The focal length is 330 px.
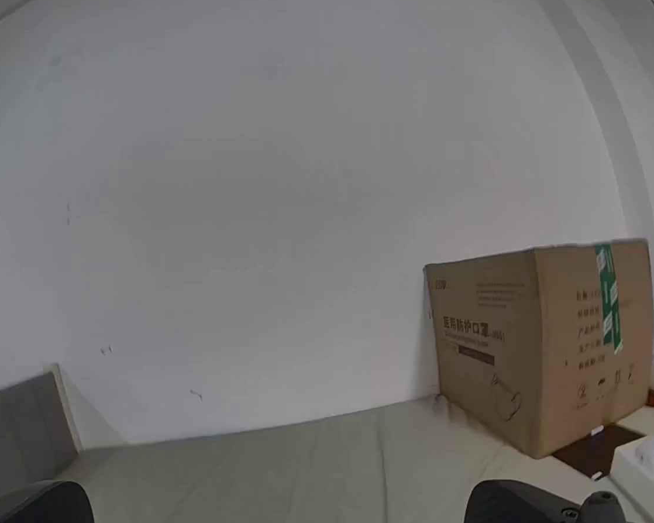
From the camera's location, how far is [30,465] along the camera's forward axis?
628 mm

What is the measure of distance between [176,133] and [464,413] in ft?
4.78

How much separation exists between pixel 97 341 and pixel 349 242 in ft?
3.41

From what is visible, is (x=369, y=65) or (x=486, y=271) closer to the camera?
(x=486, y=271)

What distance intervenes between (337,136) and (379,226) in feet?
1.25

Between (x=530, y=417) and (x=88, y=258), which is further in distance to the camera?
(x=88, y=258)

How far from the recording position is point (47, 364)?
3.269 feet

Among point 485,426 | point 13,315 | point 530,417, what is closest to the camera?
point 530,417

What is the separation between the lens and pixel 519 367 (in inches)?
27.89

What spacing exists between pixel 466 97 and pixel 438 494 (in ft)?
4.94

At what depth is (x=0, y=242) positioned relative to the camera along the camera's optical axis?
3.358ft

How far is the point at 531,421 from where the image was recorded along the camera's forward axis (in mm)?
642

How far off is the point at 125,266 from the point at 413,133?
48.71 inches

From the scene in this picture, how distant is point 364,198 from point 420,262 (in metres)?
0.32

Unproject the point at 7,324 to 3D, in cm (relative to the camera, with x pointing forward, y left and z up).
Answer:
(98.5, 140.7, -20.2)

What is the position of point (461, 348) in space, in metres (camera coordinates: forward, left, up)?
(1.007, -0.445, -0.263)

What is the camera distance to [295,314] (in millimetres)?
1156

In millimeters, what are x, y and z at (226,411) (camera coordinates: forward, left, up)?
(1082, 361, -543)

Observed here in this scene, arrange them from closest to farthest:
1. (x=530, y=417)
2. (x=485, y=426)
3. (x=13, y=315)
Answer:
(x=530, y=417)
(x=485, y=426)
(x=13, y=315)

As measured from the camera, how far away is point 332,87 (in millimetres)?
1273

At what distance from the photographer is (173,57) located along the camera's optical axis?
4.006ft

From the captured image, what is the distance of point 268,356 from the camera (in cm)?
112.7
